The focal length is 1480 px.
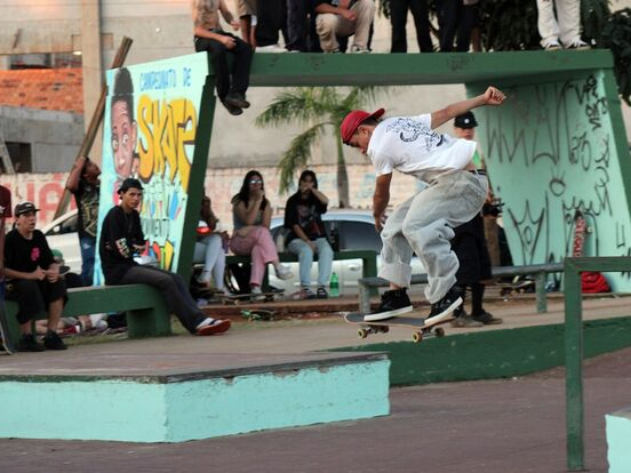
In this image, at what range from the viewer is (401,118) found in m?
9.73

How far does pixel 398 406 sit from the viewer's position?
1089 centimetres

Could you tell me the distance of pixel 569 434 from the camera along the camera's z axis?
716 centimetres

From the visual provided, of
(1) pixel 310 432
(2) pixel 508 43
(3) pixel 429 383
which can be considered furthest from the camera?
(2) pixel 508 43

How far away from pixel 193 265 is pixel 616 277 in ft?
15.6

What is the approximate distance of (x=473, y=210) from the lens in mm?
9742

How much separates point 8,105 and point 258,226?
986 inches

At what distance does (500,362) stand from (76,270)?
8.80 m

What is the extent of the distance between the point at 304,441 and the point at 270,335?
477cm

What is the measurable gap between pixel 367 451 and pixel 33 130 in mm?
32787

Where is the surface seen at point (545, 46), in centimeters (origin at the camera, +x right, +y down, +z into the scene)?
(253, -209, 1628)

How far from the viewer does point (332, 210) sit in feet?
68.7

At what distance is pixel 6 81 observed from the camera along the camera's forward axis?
44416 millimetres

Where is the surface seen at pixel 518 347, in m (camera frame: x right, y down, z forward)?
(1.79, 0.98, 13.05)

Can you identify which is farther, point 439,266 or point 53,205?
point 53,205

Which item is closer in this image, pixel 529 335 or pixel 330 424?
pixel 330 424

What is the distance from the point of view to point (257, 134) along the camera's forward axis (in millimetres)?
36199

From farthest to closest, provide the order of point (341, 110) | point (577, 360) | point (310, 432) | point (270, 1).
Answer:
point (341, 110), point (270, 1), point (310, 432), point (577, 360)

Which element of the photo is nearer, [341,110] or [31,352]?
[31,352]

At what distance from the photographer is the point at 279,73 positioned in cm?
1485

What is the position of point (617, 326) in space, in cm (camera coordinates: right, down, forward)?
(278, 82, 1360)

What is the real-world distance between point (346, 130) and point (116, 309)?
4.84 meters

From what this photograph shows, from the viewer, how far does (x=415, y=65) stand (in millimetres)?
15586
